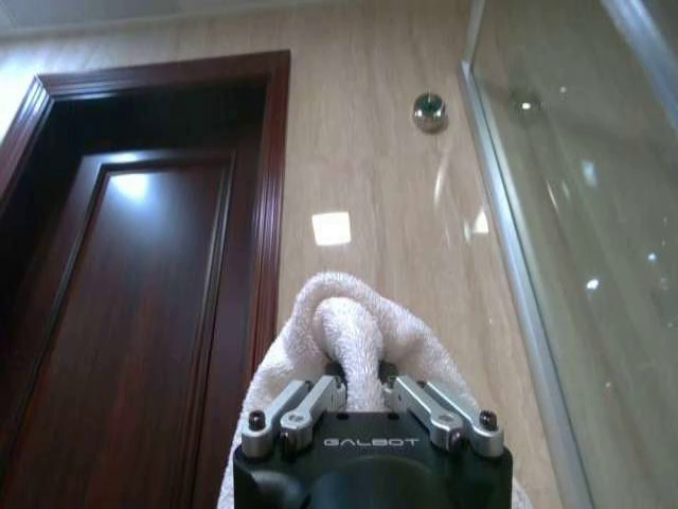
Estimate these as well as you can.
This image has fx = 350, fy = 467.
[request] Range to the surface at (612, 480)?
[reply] ~50.8 centimetres
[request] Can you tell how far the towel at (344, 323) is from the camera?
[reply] ~18.2 centimetres
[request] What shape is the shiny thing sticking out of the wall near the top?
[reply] It looks round, like a ball.
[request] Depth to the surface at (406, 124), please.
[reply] ~91.7 centimetres
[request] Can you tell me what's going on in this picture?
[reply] A black and silver gripper is holding a white towel in front of a shiny beige wall, with a dark reddish-brown door on the left and a framed glass panel on the right.
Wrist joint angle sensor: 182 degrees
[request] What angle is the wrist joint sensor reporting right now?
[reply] The wrist joint sensor reads 182 degrees.
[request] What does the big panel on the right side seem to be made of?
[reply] It seems to be made of clear glass with a metal frame along its edge.
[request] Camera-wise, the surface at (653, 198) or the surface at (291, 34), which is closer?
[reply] the surface at (653, 198)
